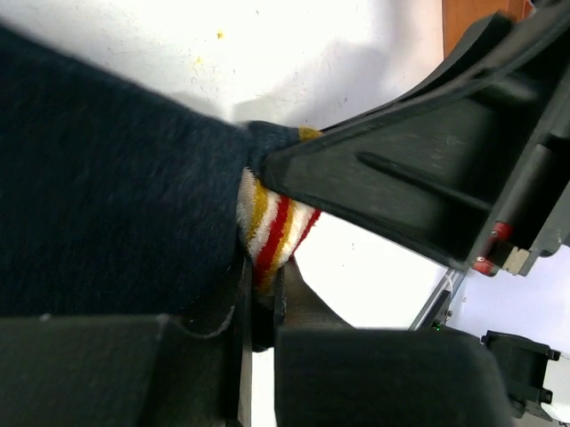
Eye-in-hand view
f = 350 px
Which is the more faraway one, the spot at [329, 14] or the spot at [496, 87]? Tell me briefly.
The spot at [329, 14], I'd say.
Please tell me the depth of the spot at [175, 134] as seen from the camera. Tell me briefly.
I'd estimate 10.9cm.
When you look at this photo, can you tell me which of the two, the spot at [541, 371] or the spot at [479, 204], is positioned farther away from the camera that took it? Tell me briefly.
That would be the spot at [541, 371].
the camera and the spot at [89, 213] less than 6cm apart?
No
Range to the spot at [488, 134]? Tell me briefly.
Roughly 11.9cm.
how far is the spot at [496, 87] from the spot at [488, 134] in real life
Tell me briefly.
Estimated: 1.6cm.
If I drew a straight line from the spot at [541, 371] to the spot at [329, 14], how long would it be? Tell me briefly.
Roughly 43.2cm in a straight line.
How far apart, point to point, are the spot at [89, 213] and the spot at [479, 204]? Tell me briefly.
Around 12.2cm.
